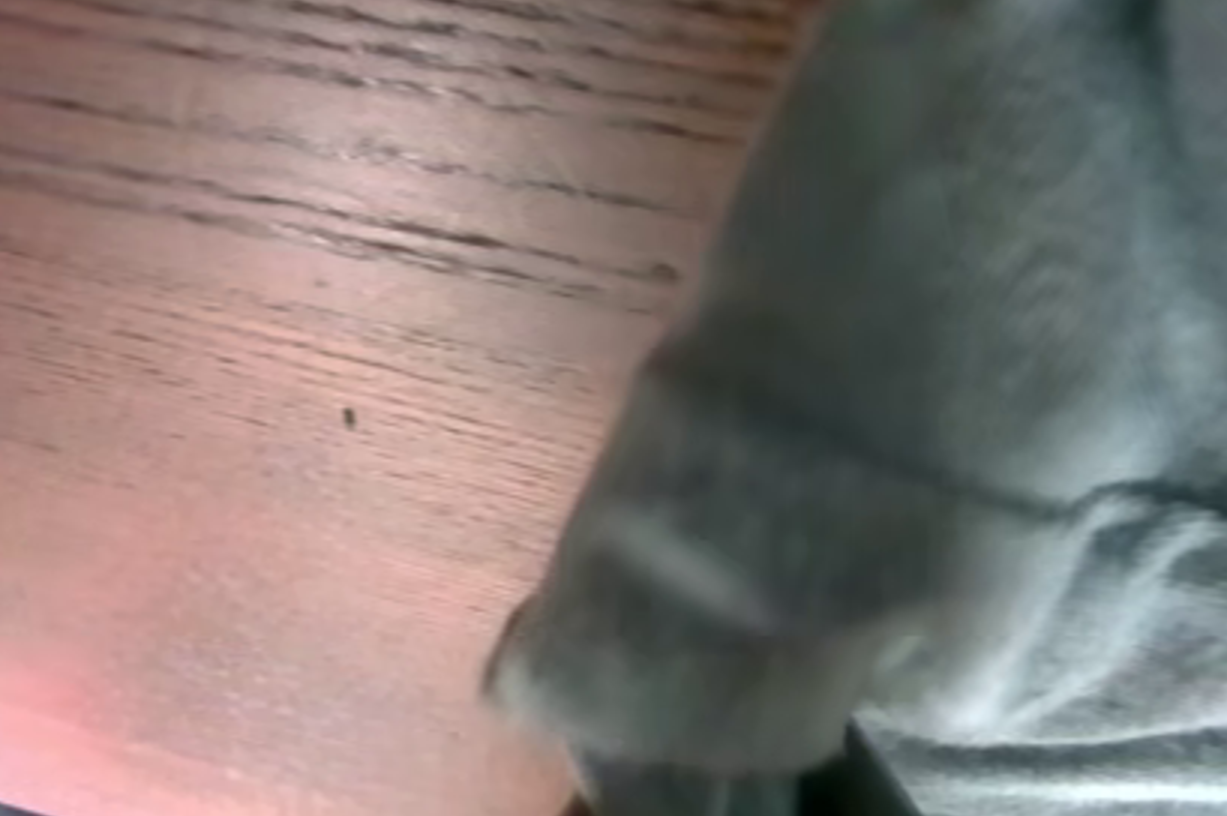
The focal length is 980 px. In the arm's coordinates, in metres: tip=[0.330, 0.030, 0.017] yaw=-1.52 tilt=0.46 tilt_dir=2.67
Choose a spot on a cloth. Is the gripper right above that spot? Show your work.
Cloth: pixel (1222, 193)
Spot straight below the gripper: (796, 541)
Error right in the image ≈ 0.027 m
Error up in the image ≈ 0.056 m
Image right, in the arm's axes = (cos(yaw), sin(yaw)) = (cos(-1.52), sin(-1.52)) = (0.051, -0.999)
Image up, in the arm's axes = (-sin(yaw), cos(yaw)) = (0.999, 0.051)
Move = error right × image right + error up × image up = 0.027 × (0.051, -0.999) + 0.056 × (0.999, 0.051) = (0.057, -0.024) m
New position = tip + move = (0.330, 0.030) + (0.057, -0.024) = (0.387, 0.006) m
Length of the move = √(0.057² + (-0.024)²) = 0.062 m
Lined up (within 0.02 m)? 0.062 ≥ 0.02, so no
